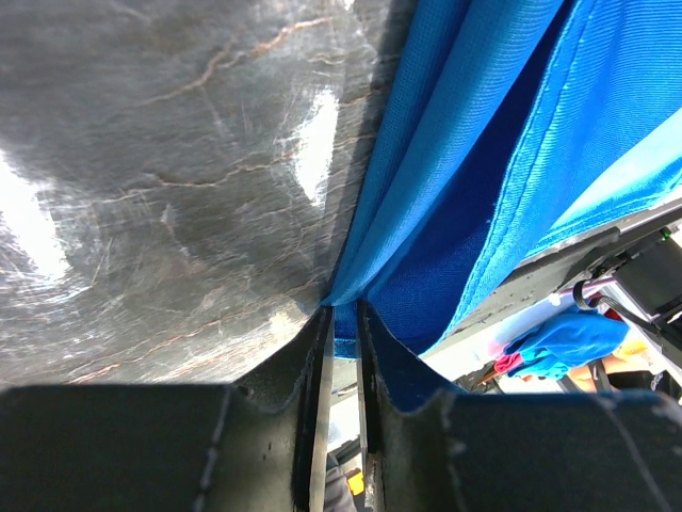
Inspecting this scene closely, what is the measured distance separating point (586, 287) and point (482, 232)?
1.211 feet

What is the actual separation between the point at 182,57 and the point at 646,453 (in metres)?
0.062

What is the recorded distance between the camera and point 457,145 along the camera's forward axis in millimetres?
82

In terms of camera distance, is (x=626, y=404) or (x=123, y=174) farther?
(x=123, y=174)

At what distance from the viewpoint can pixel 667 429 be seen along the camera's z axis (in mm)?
32

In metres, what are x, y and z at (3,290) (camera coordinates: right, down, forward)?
(-0.058, 0.005, 0.069)

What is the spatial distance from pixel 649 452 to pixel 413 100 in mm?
64

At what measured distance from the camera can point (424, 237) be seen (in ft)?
0.403

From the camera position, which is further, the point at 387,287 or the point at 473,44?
the point at 387,287

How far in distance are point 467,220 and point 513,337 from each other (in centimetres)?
61.8

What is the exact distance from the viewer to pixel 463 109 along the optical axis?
74 millimetres

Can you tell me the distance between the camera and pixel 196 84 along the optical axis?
56mm

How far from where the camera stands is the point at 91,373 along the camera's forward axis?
10.7cm

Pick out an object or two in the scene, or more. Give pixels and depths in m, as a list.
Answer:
- cloth (480, 160): 0.099 m

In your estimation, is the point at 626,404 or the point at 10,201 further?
the point at 10,201

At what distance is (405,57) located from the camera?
0.070 meters

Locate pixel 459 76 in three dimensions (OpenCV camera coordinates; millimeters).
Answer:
(19, -31, 70)

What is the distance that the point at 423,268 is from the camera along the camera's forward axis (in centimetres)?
13.0
